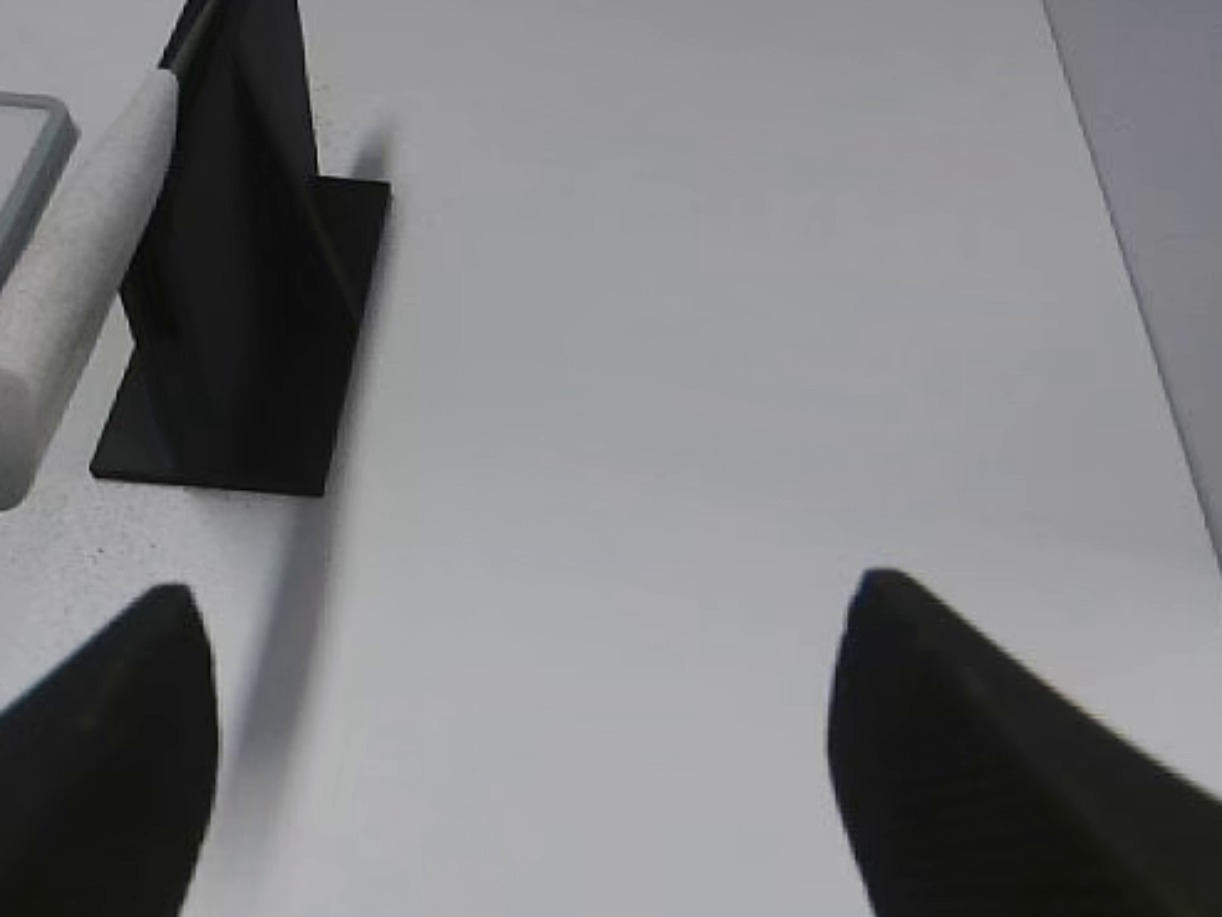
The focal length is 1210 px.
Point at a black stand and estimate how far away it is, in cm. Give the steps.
Position in the image: (254, 246)
Edge pixels: (207, 487), (299, 15)
Size in the image = √((299 - 207)² + (487 - 15)²) = 481 px
Real size ≈ 17.5 cm
Distance = focal length × real size / size in the image = 1210 × 17.5 / 481 = 44.0 cm
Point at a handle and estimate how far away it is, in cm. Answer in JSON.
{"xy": [70, 283], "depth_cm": 26.9}
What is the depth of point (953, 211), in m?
0.518
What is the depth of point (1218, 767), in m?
0.373
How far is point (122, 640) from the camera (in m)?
0.102
